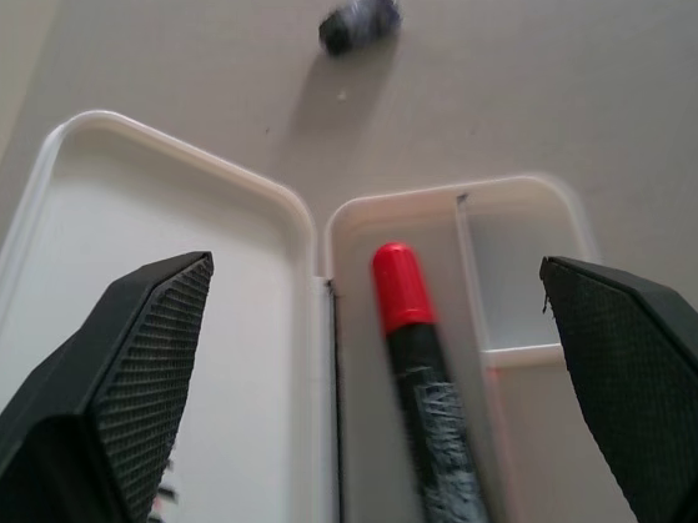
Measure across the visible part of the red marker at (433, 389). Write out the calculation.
True size ~ 1.7 cm
Endpoints: (399, 398), (453, 385)
Size in pixels = sqrt((453 - 399)**2 + (398 - 385)**2) = 56 px
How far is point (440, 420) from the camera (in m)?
0.143
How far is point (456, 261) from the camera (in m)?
0.178
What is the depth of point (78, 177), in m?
0.154
